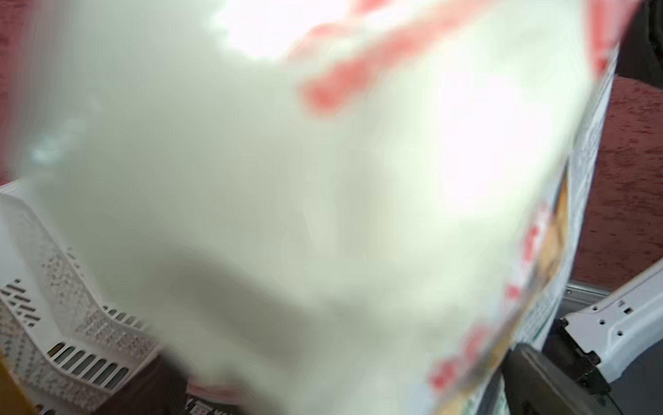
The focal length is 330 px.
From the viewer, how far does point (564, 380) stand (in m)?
0.078

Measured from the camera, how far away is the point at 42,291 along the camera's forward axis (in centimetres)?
57.3

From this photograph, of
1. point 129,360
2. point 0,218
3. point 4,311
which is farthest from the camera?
point 129,360

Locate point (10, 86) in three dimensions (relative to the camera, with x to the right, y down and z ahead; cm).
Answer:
(-45.8, -16.4, 47.6)

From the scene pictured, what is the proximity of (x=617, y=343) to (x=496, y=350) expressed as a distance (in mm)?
400

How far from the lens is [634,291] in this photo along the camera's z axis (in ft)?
1.236

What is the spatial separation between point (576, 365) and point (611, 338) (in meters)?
0.047

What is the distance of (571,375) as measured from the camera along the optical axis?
37.3 cm

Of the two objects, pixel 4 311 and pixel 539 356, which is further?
pixel 4 311

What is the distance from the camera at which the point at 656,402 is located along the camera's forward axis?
48.4 centimetres

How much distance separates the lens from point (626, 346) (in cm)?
36.0

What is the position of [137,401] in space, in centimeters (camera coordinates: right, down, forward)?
(-4.3, 4.0, 8.0)

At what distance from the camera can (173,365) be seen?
0.310 ft

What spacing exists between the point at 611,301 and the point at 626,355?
0.054 metres

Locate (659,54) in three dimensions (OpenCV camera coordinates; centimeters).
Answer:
(15.4, -6.7, 14.1)

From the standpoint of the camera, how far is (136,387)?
3.23 inches

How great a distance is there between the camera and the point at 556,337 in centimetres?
40.2

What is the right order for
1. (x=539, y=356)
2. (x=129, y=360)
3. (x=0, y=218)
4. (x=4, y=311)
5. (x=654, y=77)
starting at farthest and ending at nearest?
(x=129, y=360) → (x=0, y=218) → (x=4, y=311) → (x=654, y=77) → (x=539, y=356)

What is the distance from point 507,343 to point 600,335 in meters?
0.399

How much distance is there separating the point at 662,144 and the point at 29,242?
3.420 feet

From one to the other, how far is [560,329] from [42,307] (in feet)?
2.543
